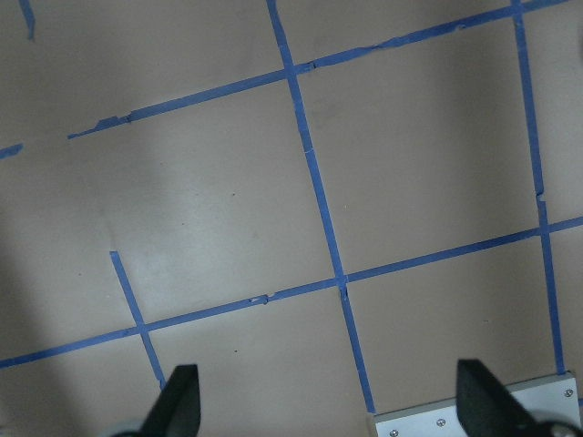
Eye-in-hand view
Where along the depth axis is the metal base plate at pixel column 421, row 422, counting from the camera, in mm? 532
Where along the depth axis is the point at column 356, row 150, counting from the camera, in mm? 460
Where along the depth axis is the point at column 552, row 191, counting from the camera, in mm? 472
